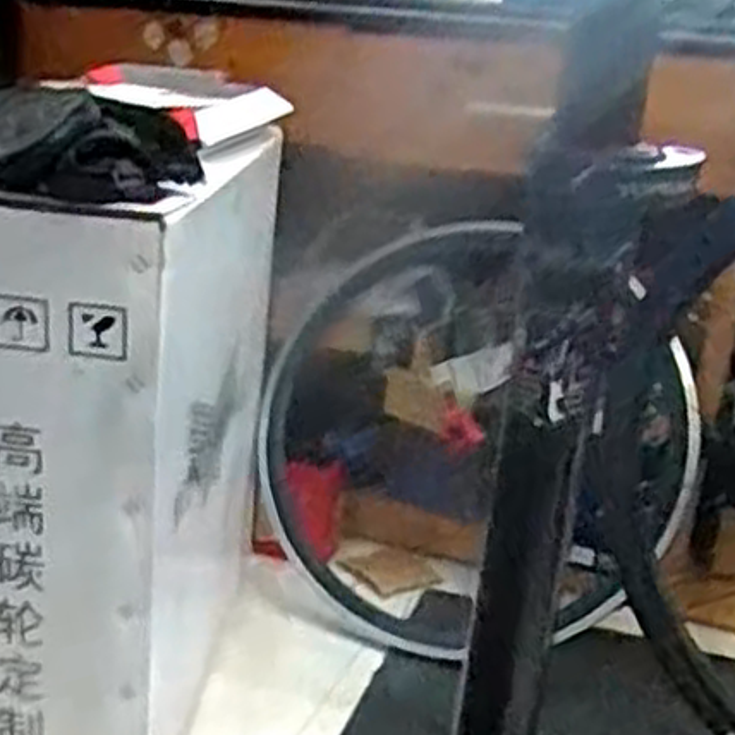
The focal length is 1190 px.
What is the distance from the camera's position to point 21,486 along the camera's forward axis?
116.0 cm

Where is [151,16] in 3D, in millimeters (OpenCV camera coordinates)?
(-345, -561, 1902)

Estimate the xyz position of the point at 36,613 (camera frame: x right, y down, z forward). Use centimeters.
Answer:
(-34.3, 25.6, 120.7)

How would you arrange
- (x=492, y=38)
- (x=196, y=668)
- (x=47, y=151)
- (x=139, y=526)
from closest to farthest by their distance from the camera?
(x=47, y=151) < (x=139, y=526) < (x=196, y=668) < (x=492, y=38)

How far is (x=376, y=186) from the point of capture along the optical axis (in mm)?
1883

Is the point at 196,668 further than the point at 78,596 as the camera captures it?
Yes

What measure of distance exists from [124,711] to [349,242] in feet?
2.963

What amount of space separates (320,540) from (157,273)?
0.971m

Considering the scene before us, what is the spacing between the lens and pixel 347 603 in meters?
1.864

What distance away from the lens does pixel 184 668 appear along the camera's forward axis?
1.608 meters

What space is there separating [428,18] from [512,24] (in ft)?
0.433

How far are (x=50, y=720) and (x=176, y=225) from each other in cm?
54.8

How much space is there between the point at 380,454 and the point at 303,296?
287mm

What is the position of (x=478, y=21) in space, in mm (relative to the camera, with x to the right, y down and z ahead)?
(162, -512, 1799)

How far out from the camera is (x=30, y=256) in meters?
1.085

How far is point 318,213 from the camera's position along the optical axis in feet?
6.259

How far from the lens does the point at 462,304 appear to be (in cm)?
187.9

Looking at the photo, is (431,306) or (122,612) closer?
(122,612)

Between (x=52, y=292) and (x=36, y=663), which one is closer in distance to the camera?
(x=52, y=292)

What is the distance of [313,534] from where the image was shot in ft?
6.515

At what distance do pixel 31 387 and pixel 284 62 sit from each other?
3.049 feet

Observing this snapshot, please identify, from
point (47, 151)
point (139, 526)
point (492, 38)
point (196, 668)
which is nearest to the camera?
point (47, 151)

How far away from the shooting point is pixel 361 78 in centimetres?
187.2
